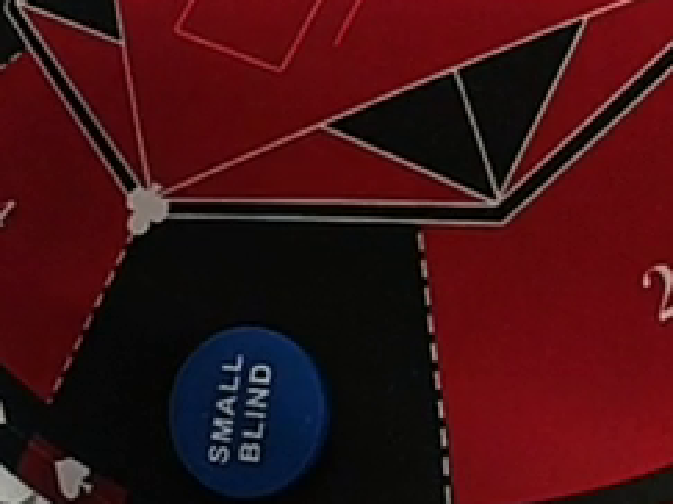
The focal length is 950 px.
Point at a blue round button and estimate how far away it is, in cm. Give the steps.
Position in the image: (247, 400)
Endpoints: (249, 328), (249, 497)
Apparent span = 497 − 328 = 169 px
Physical span ≈ 4.7 cm
Depth = focal length × physical span / apparent span = 950 × 4.7 / 169 = 26.4 cm
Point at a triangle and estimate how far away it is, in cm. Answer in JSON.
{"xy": [505, 84], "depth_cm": 25.3}
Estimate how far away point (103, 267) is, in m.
0.297
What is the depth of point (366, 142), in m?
0.268
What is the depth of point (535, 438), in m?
0.232
